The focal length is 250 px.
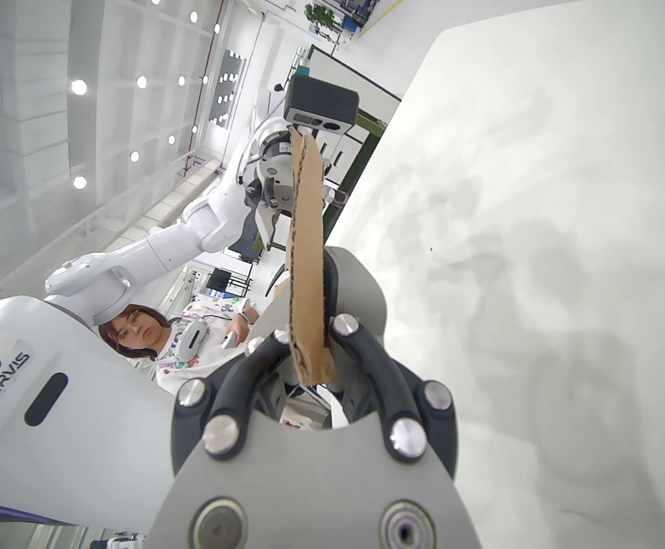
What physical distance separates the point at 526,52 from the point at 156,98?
6.358 meters

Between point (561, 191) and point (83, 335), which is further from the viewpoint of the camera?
point (83, 335)

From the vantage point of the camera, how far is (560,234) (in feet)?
0.582

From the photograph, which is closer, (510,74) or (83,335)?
(510,74)

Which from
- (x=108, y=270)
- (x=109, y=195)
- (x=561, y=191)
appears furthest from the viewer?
(x=109, y=195)

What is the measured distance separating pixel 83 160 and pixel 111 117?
87.2 cm

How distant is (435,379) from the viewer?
246mm

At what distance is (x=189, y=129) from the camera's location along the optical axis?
586.8 centimetres

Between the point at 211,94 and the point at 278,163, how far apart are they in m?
6.886

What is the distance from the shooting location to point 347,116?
228mm

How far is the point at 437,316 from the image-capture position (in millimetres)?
270

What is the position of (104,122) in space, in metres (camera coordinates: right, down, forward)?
(-3.706, -2.257, 3.835)

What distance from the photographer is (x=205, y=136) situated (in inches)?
237.50

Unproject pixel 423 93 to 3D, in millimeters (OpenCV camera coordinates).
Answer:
(180, -309, 447)

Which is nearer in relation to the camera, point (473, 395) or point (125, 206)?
point (473, 395)

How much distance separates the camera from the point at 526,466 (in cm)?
14.8

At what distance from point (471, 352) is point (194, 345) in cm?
95.7

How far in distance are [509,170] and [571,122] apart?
60 millimetres

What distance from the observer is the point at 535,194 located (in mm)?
204

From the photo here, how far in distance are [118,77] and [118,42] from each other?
0.517 m

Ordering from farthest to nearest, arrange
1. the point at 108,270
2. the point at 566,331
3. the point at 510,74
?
the point at 108,270 > the point at 510,74 > the point at 566,331

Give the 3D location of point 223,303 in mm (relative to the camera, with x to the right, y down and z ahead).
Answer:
(-453, 195, 1068)

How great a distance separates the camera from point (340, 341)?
81 millimetres
